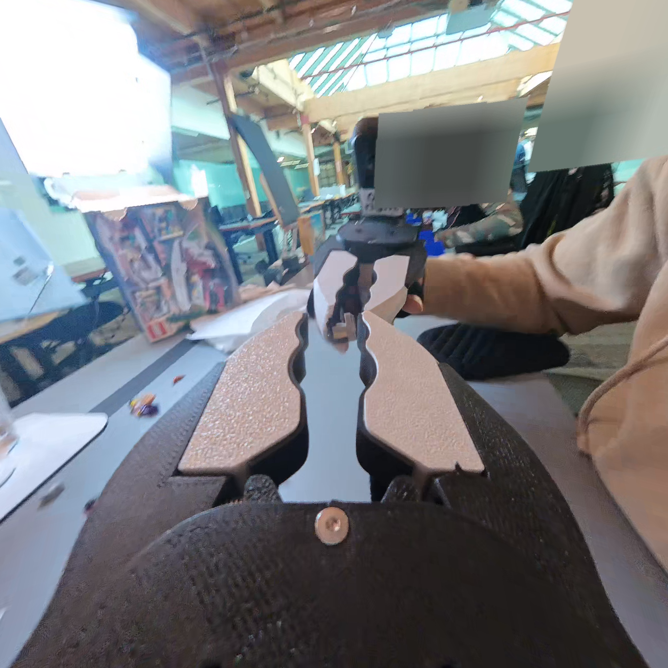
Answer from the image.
[INFO] pixel column 39, row 633 depth from viewpoint (cm): 4
[INFO] pixel column 348, row 616 → pixel column 496, row 440 length (cm): 5
[INFO] closer to viewer pixel column 406, row 454 vs pixel column 348, row 616: pixel column 348, row 616
[INFO] greater camera distance (pixel column 105, row 337, pixel column 33, row 57): pixel column 105, row 337
[INFO] pixel column 583, row 223 depth (cm): 33
[INFO] pixel column 496, row 440 depth from viewpoint (cm): 7
